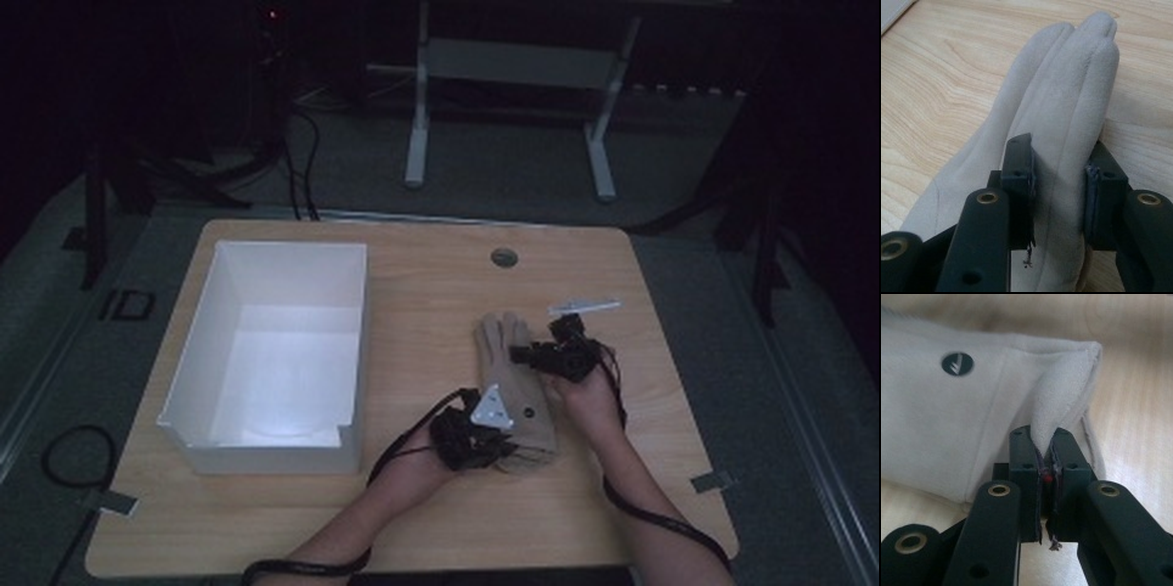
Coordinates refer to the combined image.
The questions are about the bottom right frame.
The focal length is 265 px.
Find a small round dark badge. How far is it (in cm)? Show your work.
Position in the image: (956, 362)
Opposite edges: (942, 364), (972, 364)
Apparent span = 972 - 942 = 30 px
Physical span ≈ 1.9 cm
Depth = focal length · physical span / apparent span = 265 · 1.9 / 30 = 16.8 cm
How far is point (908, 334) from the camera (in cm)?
16.8
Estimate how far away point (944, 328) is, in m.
0.174
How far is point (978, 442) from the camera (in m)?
0.130
